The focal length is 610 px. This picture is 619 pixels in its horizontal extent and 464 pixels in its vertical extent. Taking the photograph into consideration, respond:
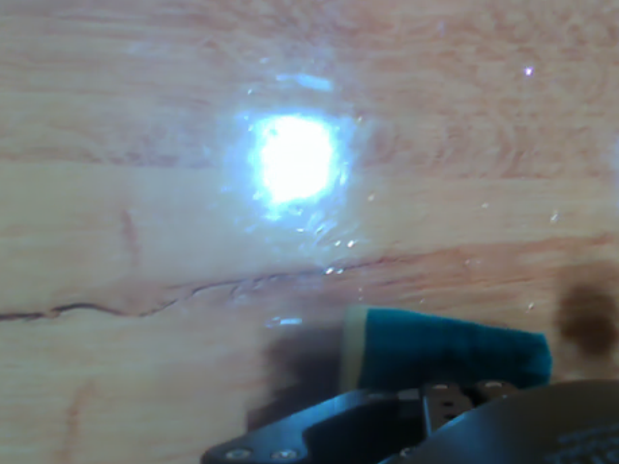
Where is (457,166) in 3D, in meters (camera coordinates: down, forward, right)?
(-0.026, 0.237, 0.058)

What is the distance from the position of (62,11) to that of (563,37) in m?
0.193

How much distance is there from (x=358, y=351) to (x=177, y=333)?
0.069 meters

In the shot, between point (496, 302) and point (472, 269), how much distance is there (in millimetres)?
16

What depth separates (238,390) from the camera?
0.765 ft

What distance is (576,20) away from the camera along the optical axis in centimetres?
23.9

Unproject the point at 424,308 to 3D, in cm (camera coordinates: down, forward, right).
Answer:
(3.0, 23.6, 4.5)

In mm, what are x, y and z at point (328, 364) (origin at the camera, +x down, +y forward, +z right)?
(51, 234, 7)

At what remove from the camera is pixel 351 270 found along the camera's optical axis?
0.235 m

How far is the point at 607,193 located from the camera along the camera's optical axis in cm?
23.9

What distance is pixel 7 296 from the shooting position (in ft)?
0.759

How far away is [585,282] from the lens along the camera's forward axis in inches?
9.37

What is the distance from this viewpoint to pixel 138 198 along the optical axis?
0.234 meters

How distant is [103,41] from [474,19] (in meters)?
0.143

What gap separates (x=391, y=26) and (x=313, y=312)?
11.5 cm

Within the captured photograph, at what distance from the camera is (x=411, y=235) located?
0.236 meters

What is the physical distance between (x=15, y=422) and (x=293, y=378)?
0.335 ft

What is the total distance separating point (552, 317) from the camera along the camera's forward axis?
237mm
